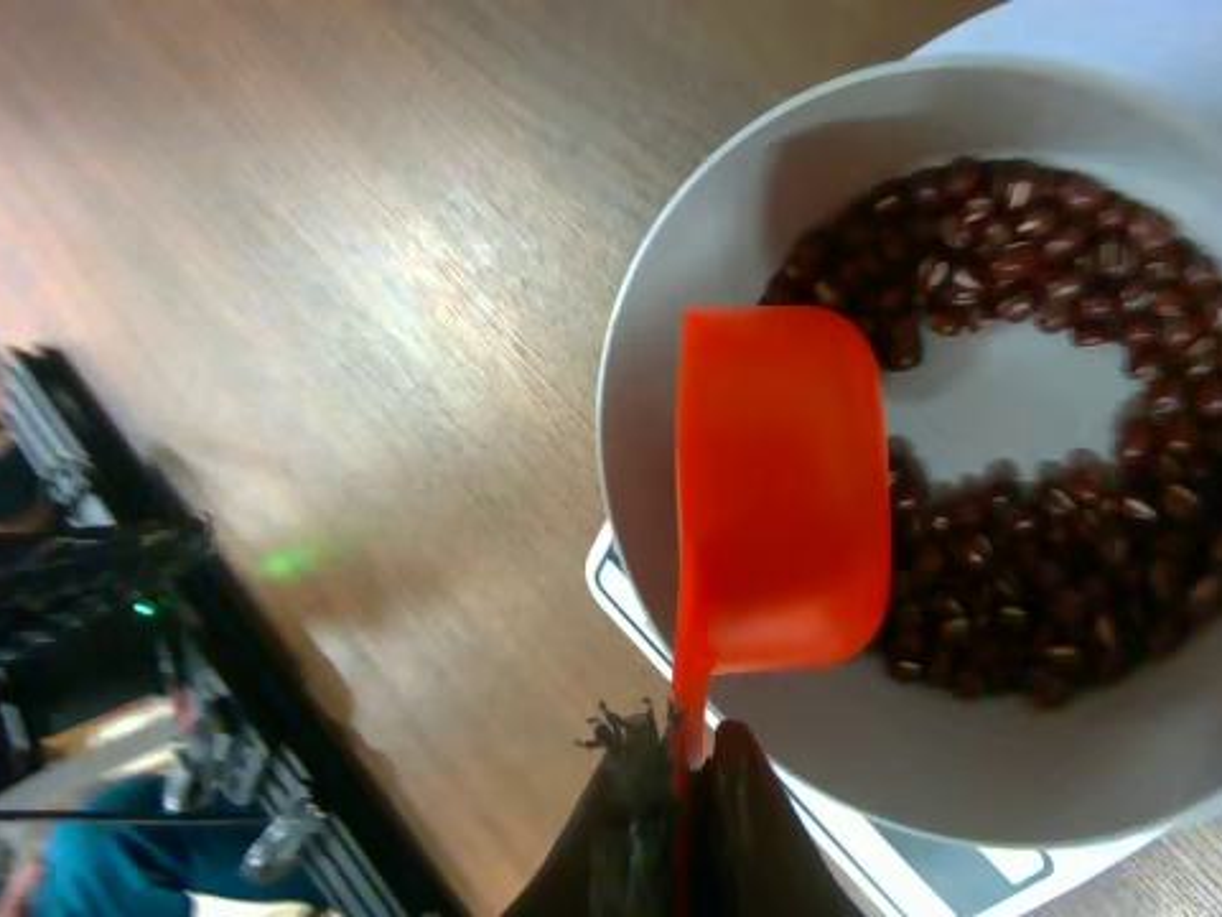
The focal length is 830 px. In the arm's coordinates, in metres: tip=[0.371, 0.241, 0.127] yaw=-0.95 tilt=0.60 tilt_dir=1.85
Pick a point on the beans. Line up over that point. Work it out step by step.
Beans: pixel (1167, 334)
Going straight down, the gripper lands at: (936, 549)
Error right in the picture ≈ 0.036 m
Error up in the picture ≈ 0.045 m
Picture right, in the arm's axes = (cos(yaw), sin(yaw)) = (cos(-0.95), sin(-0.95)) = (0.582, -0.813)
Picture up, in the arm's axes = (-sin(yaw), cos(yaw)) = (0.813, 0.582)
Move = error right × picture right + error up × picture up = 0.036 × (0.582, -0.813) + 0.045 × (0.813, 0.582) = (0.058, -0.003) m
Target = tip + move = (0.371, 0.241) + (0.058, -0.003) = (0.429, 0.238) m
Length of the move = √(0.058² + (-0.003)²) = 0.058 m
Lined up before the move (within 0.02 m)? 0.058 ≥ 0.02, so no
